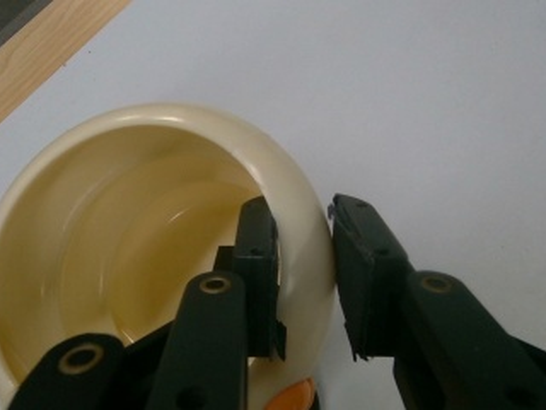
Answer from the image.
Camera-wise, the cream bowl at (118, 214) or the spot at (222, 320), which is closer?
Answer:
the spot at (222, 320)
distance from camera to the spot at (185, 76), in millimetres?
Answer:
245mm
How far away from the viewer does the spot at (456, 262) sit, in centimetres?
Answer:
18.0cm
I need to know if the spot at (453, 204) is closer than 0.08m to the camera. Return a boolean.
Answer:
false
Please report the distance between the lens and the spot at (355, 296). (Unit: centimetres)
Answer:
8.1cm
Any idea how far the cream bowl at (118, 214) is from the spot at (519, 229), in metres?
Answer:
0.189m
